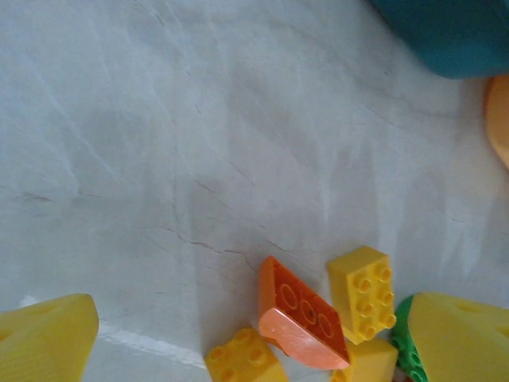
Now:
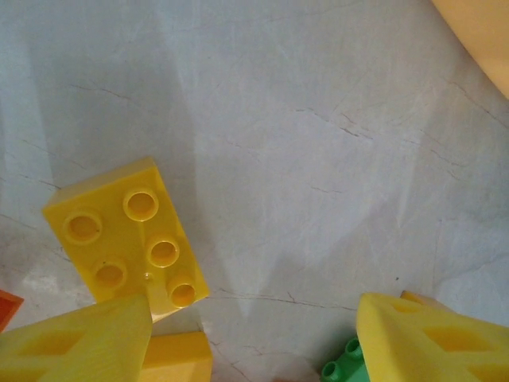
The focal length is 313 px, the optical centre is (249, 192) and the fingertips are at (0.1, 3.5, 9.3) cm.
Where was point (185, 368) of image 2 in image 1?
[385, 356]
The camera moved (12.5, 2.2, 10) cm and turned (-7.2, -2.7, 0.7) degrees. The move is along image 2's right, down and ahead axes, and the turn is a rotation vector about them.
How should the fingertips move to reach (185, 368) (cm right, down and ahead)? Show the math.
Same point in image 1: (385, 356)
Lens distortion: small
Corrected for the turn = (385, 356) rotated by (7.2, 2.7, -0.7) degrees = (397, 310)
Parallax in x = 397 - 185 = 212 px
Pixels from centre = 397 - 249 = 148 px
Depth = (focal length * move right - pixels from centre * move ahead) / parallax = (313 * 12.5 - 148 * 10) / 212 = (3912.5 - 1480) / 212 = 2432.5 / 212 = 11.5 cm
Right of the camera = (x - centre x) * depth / focal length = (185 - 249) * 11.5 / 313 = -2.4 cm
Down from the camera = (y - centre y) * depth / focal length = (368 - 192) * 11.5 / 313 = 6.5 cm
From the fingertips = (right, down, depth) - fingertips = (-2.4, 6.5, 11.5) - (0.1, 3.5, 9.3) = (-2.5, 3.0, 2.2) cm
Is that point where the fingertips would close? no
